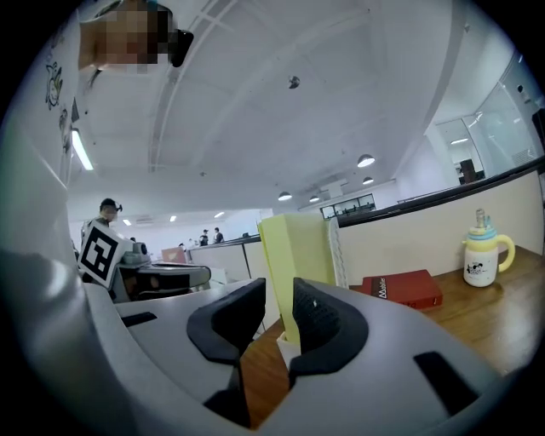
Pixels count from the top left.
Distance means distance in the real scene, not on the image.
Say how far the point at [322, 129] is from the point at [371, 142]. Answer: Best guess: 207 cm.
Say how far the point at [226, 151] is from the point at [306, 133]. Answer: Best guess: 227 cm.
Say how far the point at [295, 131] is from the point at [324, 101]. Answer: Best guess: 107 cm.
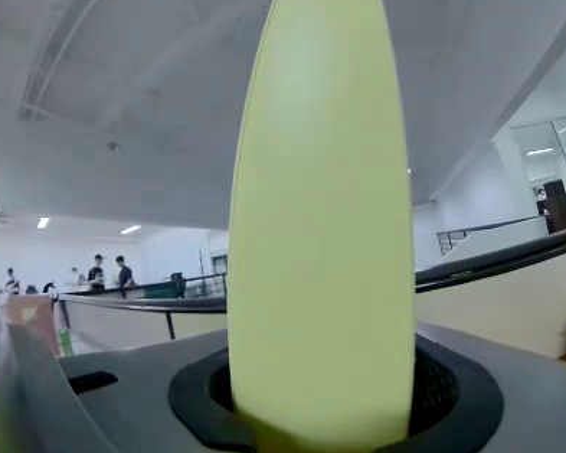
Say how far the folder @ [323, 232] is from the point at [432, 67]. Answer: Best guess: 394 cm.
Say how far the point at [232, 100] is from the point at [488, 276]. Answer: Best guess: 352 cm.
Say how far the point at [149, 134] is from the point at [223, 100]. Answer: Best guess: 138 cm.
